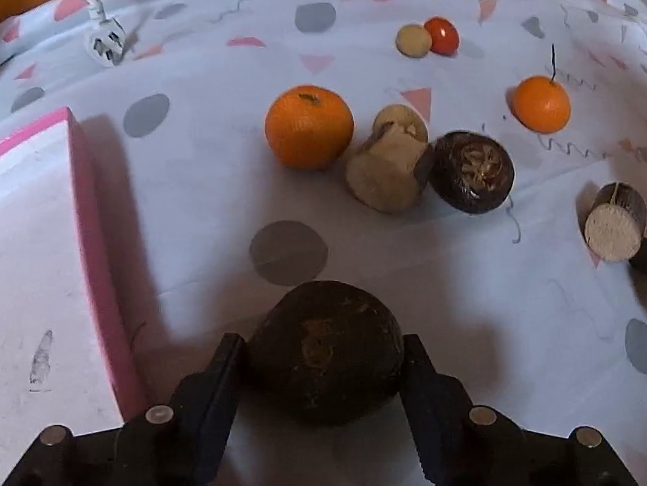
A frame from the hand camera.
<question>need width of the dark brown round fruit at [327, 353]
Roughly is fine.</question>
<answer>44 mm.</answer>
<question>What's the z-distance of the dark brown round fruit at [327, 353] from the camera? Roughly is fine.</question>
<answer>100 mm.</answer>
